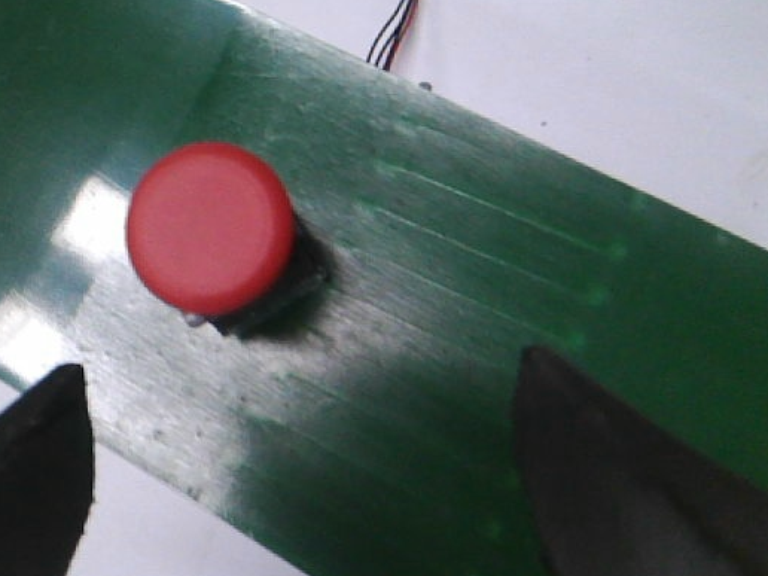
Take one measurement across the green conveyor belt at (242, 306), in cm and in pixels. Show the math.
Actual span: about 14.4 cm
Edge pixels: (162, 478), (357, 62)
Apparent span = sqrt((357 - 162)^2 + (478 - 62)^2) = 459 px
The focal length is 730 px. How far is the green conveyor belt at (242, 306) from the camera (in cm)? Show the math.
Depth = focal length * actual span / apparent span = 730 * 14.4 / 459 = 22.9 cm
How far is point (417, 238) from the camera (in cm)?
22.5
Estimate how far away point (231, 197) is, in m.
0.153
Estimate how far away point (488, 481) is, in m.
0.208
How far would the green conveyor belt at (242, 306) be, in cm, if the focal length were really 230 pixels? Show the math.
Depth = focal length * actual span / apparent span = 230 * 14.4 / 459 = 7.2 cm
